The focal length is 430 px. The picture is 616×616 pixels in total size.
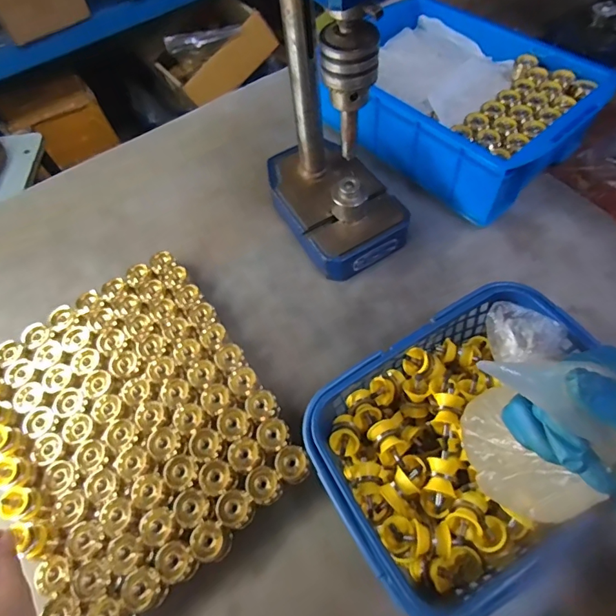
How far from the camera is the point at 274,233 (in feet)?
1.898

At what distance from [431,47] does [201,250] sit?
45.5cm

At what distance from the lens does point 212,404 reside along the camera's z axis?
452mm

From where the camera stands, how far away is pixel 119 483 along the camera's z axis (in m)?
0.426

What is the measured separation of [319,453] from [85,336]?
12.34 inches

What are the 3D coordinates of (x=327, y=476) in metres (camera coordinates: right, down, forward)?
(0.014, 0.124, 0.335)

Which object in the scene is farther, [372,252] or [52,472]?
[372,252]

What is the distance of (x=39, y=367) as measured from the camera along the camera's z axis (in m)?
0.487

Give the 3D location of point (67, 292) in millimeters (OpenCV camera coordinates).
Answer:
(-298, -21, 543)

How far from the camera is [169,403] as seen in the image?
0.459 metres

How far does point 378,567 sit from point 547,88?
57.1 centimetres

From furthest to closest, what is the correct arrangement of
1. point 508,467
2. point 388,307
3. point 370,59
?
1. point 388,307
2. point 370,59
3. point 508,467

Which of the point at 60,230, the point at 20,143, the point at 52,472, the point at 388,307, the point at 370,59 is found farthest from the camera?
the point at 20,143

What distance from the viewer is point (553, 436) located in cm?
22.1

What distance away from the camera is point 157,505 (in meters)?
0.413

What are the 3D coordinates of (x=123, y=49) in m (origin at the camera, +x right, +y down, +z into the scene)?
(-0.531, -0.747, 1.209)

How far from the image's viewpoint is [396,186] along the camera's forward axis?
1.929 feet

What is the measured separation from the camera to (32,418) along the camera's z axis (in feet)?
1.483

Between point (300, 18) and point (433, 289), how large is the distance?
31.9 cm

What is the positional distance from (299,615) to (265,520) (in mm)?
79

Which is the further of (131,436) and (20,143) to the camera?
(20,143)

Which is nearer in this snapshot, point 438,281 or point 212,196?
point 438,281

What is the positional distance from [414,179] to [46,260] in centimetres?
49.9
